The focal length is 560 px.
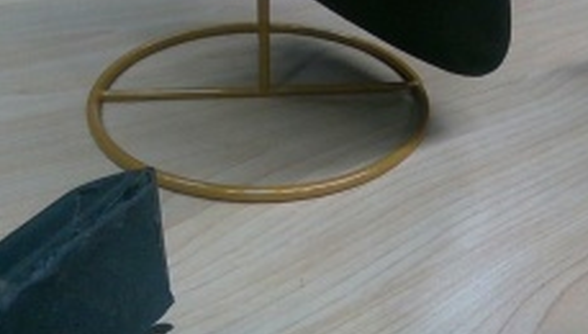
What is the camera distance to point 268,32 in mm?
256

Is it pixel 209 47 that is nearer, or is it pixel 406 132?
pixel 406 132

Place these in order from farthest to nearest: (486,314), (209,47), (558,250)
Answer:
(209,47), (558,250), (486,314)

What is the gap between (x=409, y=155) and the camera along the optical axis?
0.241m

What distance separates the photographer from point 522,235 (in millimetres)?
200

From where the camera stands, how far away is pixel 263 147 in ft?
0.803

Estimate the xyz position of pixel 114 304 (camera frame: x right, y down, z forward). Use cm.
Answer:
(-2.4, 1.9, 8.1)

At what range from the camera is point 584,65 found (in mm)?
316

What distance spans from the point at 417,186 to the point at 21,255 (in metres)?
0.175

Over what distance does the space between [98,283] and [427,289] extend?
127 mm

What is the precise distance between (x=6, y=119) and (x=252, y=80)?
11.0cm

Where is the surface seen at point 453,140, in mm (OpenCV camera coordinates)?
(74, -13, 252)

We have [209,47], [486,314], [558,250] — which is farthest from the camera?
[209,47]

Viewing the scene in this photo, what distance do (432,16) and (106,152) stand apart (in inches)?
5.57

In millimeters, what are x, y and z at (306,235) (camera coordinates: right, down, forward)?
(5, 25, 202)

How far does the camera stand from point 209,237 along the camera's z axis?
0.202 metres

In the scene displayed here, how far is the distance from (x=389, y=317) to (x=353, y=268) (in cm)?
2.3

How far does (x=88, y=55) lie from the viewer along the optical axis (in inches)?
12.35

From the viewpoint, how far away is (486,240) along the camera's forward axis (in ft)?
0.650

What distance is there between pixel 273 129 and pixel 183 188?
5.4 cm

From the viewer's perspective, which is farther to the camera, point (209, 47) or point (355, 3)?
point (209, 47)

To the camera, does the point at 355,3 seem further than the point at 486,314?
Yes

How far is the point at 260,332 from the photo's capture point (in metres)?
0.169
